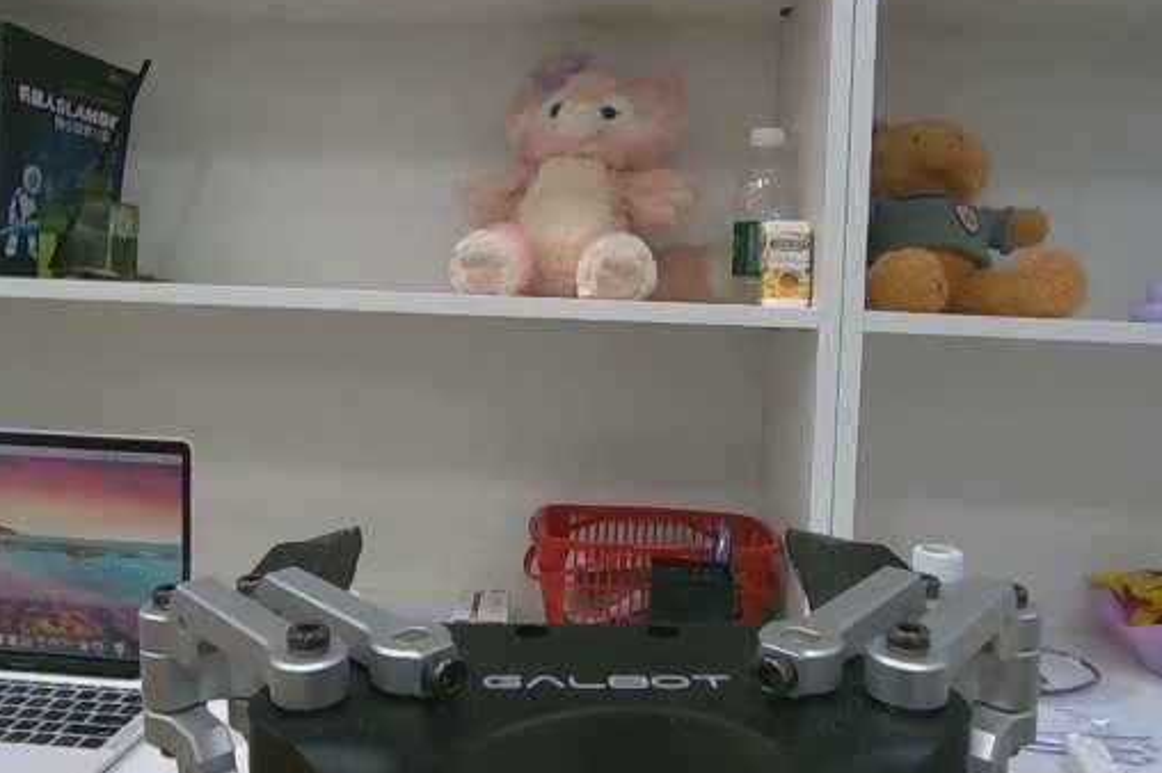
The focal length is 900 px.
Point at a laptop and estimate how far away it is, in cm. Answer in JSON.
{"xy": [10, 552], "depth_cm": 74.1}
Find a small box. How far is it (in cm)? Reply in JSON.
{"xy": [783, 236], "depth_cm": 81.8}
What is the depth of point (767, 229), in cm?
82.3
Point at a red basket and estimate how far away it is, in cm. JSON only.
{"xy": [591, 556], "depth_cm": 85.8}
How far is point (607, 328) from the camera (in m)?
1.030
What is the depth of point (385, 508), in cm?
105.5
